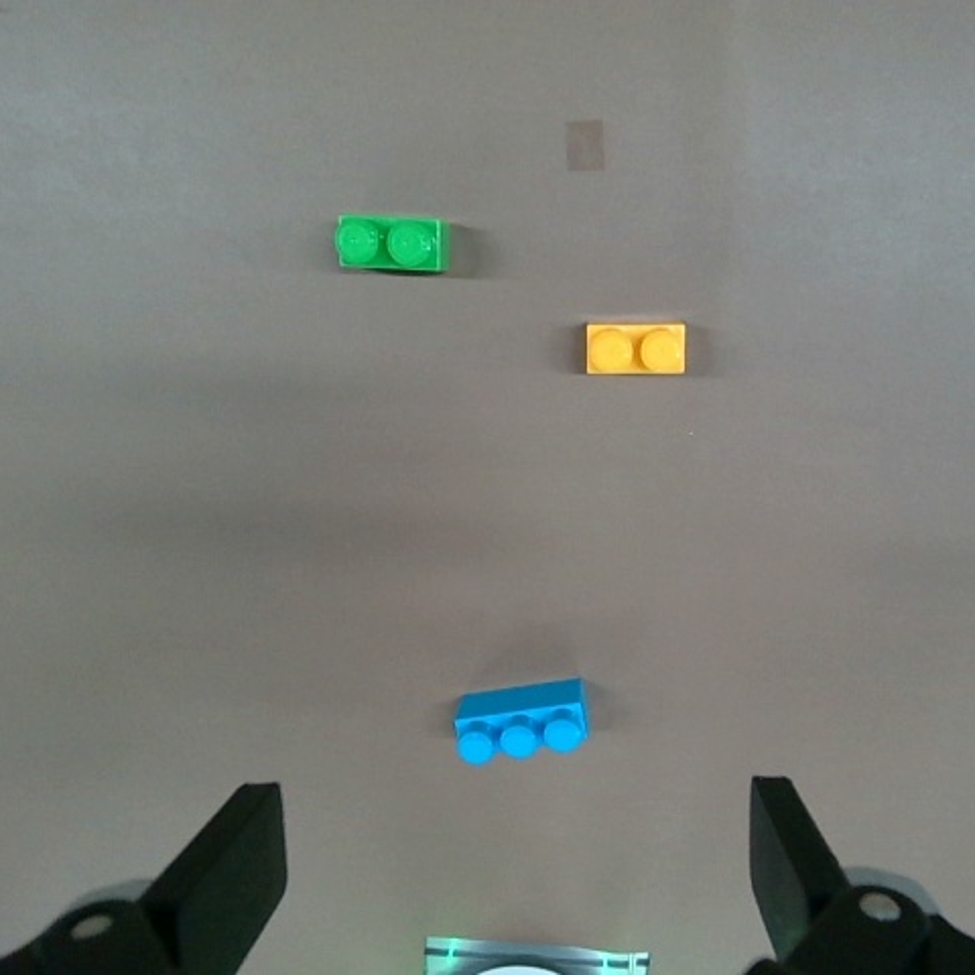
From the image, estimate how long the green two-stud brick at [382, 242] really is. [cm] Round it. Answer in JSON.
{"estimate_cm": 7}
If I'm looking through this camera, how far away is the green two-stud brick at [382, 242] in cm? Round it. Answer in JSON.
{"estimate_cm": 48}
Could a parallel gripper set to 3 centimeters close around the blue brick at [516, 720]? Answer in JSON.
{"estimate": false}
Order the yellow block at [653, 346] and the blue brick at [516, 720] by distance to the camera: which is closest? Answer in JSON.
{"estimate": "yellow block"}
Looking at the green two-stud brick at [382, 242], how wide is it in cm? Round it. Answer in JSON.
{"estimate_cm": 3}
